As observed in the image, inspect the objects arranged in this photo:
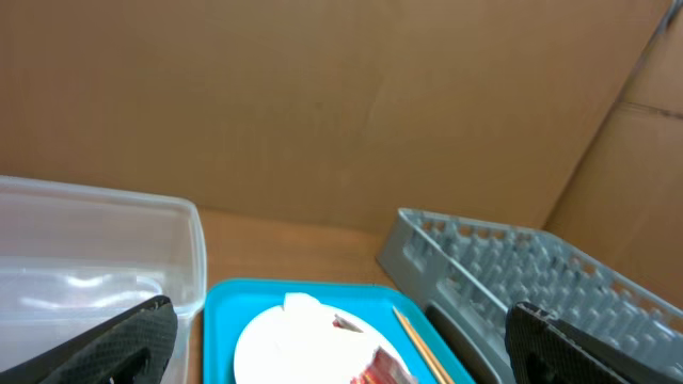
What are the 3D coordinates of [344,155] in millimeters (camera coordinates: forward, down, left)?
(671, -74, -2)

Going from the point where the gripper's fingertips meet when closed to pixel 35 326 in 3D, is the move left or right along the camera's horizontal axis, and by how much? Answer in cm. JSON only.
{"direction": "left", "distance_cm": 18.5}

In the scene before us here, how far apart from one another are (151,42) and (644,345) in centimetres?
90.3

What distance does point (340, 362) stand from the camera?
349 millimetres

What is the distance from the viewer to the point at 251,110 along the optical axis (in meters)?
0.58

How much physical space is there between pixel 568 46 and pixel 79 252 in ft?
3.08

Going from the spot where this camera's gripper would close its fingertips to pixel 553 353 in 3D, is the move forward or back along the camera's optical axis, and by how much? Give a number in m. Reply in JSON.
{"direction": "back", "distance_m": 0.020}

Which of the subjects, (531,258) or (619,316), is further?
(531,258)

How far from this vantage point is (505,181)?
84.9 cm

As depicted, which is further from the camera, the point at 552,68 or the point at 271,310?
the point at 552,68

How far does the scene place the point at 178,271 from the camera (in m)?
0.39

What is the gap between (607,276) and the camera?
2.414 ft

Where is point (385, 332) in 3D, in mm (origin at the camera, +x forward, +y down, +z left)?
(463, 186, -57)

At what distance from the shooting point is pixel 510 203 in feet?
2.92

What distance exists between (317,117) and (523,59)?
45.7cm

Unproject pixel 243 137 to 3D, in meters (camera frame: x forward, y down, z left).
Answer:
(0.592, -0.096, 0.169)

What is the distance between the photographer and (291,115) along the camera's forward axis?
60.4cm

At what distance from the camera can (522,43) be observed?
0.70 m

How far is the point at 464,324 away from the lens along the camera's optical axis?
465mm

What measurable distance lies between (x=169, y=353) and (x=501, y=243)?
30.29 inches

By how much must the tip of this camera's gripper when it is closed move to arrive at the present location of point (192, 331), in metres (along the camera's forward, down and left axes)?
(0.269, 0.112, 0.158)

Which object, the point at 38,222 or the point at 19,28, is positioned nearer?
the point at 38,222

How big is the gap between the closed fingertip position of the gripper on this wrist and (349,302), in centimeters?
42.2

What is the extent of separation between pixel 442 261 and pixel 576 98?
0.60 meters

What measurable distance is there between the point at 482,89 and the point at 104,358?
0.77 metres

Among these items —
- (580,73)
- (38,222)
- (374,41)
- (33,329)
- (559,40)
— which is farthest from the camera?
(580,73)

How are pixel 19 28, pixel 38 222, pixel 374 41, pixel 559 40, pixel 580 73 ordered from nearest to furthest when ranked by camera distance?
pixel 38 222, pixel 19 28, pixel 374 41, pixel 559 40, pixel 580 73
